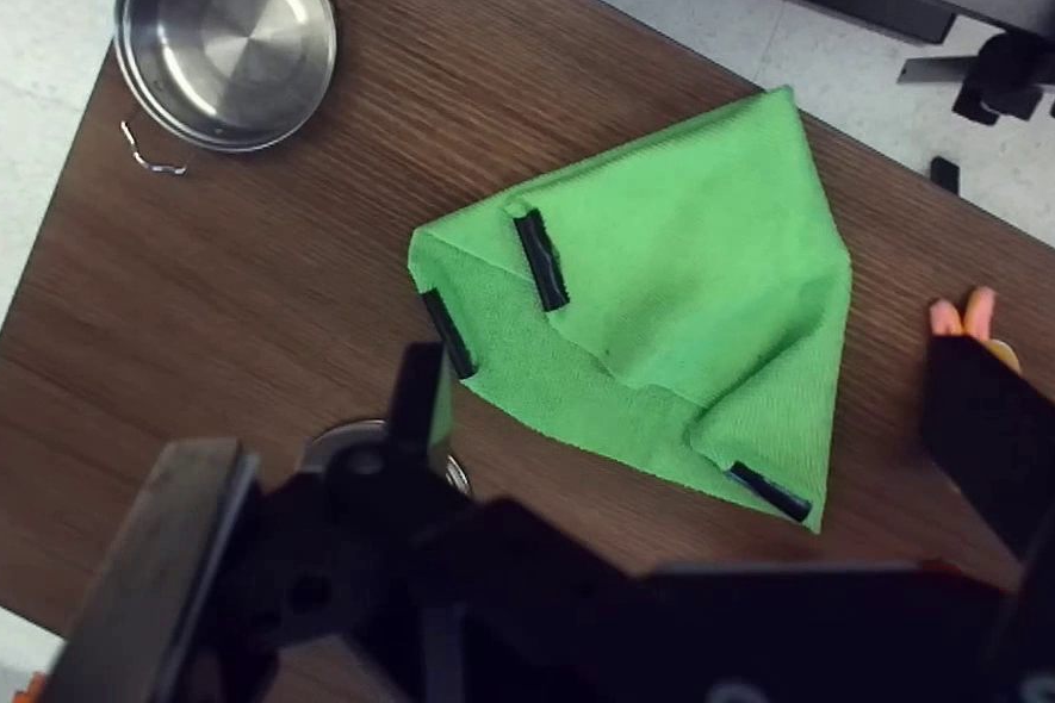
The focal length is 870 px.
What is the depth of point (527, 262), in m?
0.41
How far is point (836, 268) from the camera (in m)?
0.39
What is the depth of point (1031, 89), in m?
0.40
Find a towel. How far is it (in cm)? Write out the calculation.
Location: (633, 284)
Opposite edges: (591, 158), (721, 497)
Size in the image = √((721 - 591)² + (497 - 158)²) = 363 px
Physical size ≈ 17.8 cm
Distance from the camera = focal length × physical size / size in the image = 870 × 17.8 / 363 = 42.7 cm
